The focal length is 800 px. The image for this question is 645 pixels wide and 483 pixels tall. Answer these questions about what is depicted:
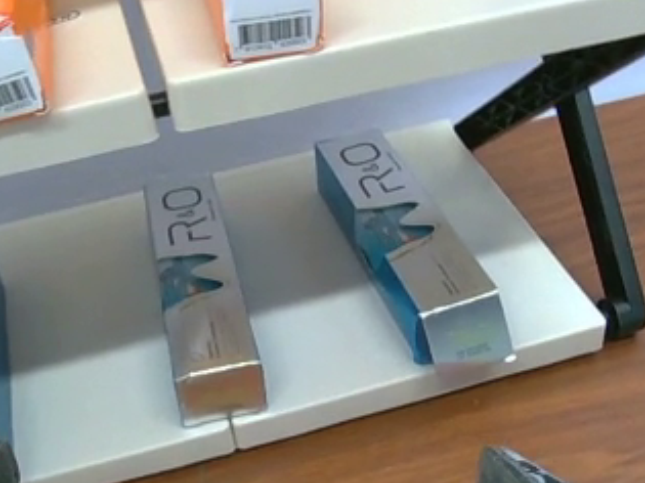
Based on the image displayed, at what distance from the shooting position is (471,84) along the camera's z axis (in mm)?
700

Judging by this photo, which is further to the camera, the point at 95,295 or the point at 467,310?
the point at 95,295

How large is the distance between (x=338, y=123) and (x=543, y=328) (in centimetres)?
28.0

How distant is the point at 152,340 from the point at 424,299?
0.559 ft

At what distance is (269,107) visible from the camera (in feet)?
1.05

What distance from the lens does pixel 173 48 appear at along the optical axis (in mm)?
328

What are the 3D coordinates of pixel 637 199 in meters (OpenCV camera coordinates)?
(0.232, -0.030, 0.606)

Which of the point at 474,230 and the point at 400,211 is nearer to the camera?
the point at 400,211

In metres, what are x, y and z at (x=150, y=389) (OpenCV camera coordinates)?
(-0.101, 0.087, 0.457)

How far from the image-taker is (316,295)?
20.04 inches

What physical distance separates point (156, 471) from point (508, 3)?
296 mm

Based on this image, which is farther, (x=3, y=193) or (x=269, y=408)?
(x=3, y=193)

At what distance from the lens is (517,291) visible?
0.50 meters

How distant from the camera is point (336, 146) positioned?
0.57 meters

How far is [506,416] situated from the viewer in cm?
45.9

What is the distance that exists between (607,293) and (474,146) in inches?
6.70

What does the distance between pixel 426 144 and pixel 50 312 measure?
30.7 centimetres

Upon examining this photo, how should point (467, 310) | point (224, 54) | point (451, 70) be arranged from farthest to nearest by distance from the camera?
point (467, 310) → point (451, 70) → point (224, 54)

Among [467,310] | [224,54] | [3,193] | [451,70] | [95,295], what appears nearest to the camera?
[224,54]

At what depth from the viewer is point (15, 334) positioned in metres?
0.50

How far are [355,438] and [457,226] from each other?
6.83 inches

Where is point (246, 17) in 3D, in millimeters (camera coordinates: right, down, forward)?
(-28, -81, 300)

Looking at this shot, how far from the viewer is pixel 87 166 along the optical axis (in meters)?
0.63
